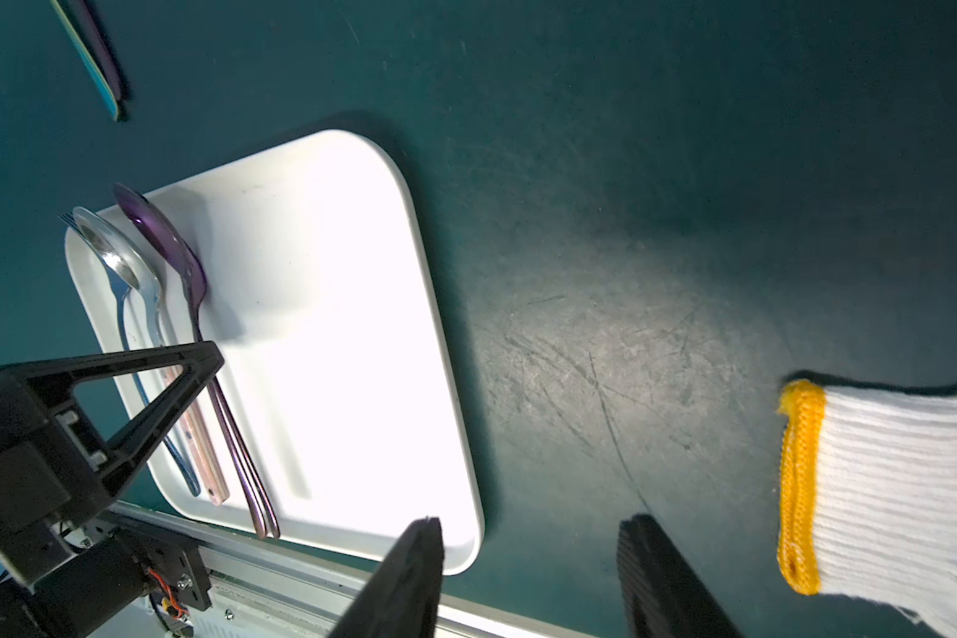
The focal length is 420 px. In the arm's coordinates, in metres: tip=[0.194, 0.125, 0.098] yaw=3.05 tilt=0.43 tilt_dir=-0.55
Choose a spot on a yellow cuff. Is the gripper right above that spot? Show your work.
Yellow cuff: pixel (800, 402)
Spot straight below the gripper: (616, 391)
Offset right in the image ≈ 0.064 m
Offset up in the image ≈ 0.011 m, after correcting for the viewing angle (in raw pixels, the point is below the landing spot)
Image right, in the arm's axes = (cos(yaw), sin(yaw)) = (cos(3.05), sin(3.05)) = (-0.996, 0.091)
Image up, in the arm's axes = (-sin(yaw), cos(yaw)) = (-0.091, -0.996)
Move = offset right × image right + offset up × image up = 0.064 × (-0.996, 0.091) + 0.011 × (-0.091, -0.996) = (-0.065, -0.005) m
Goal = tip + move = (0.194, 0.125) + (-0.065, -0.005) = (0.129, 0.120) m
Length of the move = √((-0.065)² + (-0.005)²) = 0.065 m
Lined up (within 0.02 m)? 0.065 ≥ 0.02, so no
